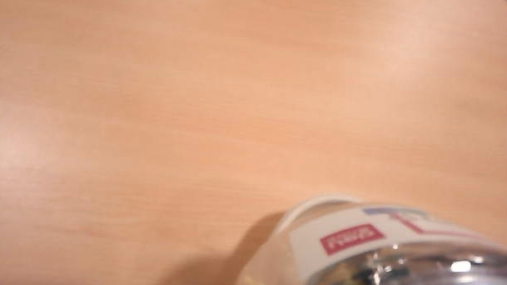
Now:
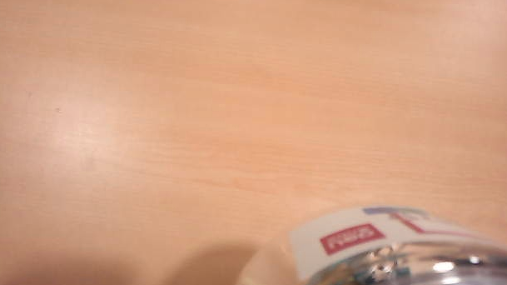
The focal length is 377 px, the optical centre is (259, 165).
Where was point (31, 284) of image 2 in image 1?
out of view
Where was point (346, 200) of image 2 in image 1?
[227, 238]
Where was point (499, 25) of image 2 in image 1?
[389, 60]
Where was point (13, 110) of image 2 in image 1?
out of view
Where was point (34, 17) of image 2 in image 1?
out of view
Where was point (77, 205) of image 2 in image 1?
out of view
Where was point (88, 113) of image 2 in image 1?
out of view
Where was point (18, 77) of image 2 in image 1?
out of view
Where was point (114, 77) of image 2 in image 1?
out of view
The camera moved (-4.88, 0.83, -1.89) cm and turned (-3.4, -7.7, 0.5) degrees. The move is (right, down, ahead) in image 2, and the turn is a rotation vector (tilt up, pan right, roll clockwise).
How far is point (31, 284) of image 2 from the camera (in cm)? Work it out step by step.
Same point in image 1: out of view, so can't triangulate
Depth ≈ 25.2 cm
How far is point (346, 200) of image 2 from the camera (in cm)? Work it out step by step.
Same point in image 1: (227, 238)
Lens distortion: small
Corrected for the turn = (227, 238) rotated by (3.4, 7.7, -0.5) degrees = (278, 215)
Shift in x = 278 - 346 = -68 px
Pixels from centre = 278 - 259 = 19 px
Depth = (focal length * move right - pixels from centre * move ahead) / shift = (377 * (-4.88) - 19 * (-1.89)) / (-68) = (-1839.76 - (-35.91)) / (-68) = -1803.85 / (-68) = 26.5 cm
